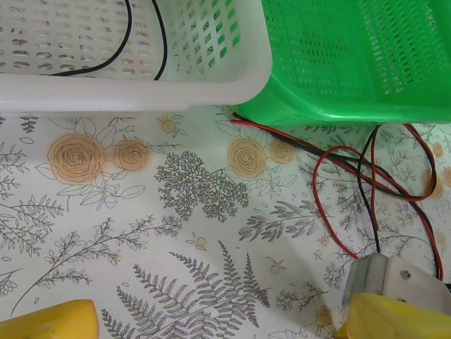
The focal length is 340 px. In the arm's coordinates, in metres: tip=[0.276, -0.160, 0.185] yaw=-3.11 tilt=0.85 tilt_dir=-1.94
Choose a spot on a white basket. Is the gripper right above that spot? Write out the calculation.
White basket: pixel (111, 92)
Where the gripper would land: (126, 305)
Gap right in the picture ≈ -0.032 m
Gap up in the picture ≈ 0.100 m
Picture right, in the arm's axes = (cos(yaw), sin(yaw)) = (cos(-3.11), sin(-3.11)) = (-1.000, -0.032)
Picture up, in the arm's axes = (-sin(yaw), cos(yaw)) = (0.032, -1.000)
Move = gap right · picture right + gap up · picture up = -0.032 · (-1.000, -0.032) + 0.100 · (0.032, -1.000) = (0.035, -0.099) m
Target = tip + move = (0.276, -0.160) + (0.035, -0.099) = (0.311, -0.259) m
Distance to move = √(0.035² + (-0.099)²) = 0.105 m
Lined up (within 0.02 m)? 0.105 ≥ 0.02, so no
